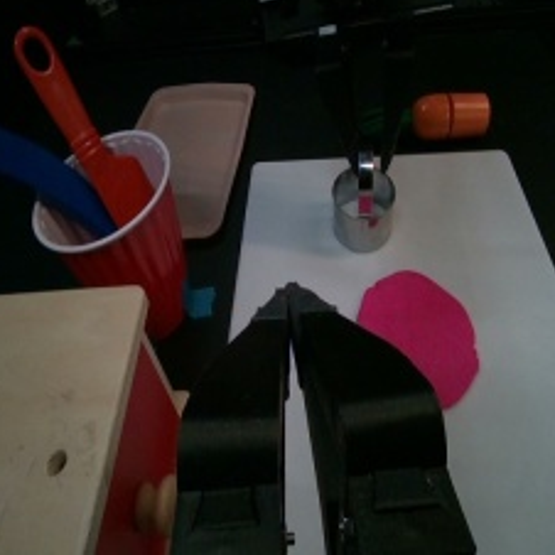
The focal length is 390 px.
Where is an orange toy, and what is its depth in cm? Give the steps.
Position in the image: (455, 116)
Edge pixels: (413, 116), (489, 116)
Size in the image = 489 - 413 = 76 px
Physical size: about 7.2 cm
Distance from the camera = focal length * physical size / size in the image = 390 * 7.2 / 76 = 36.9 cm
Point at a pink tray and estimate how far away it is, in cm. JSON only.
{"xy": [200, 136], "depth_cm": 45.1}
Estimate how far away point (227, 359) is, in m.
0.092
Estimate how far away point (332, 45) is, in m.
0.247
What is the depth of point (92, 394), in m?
0.175
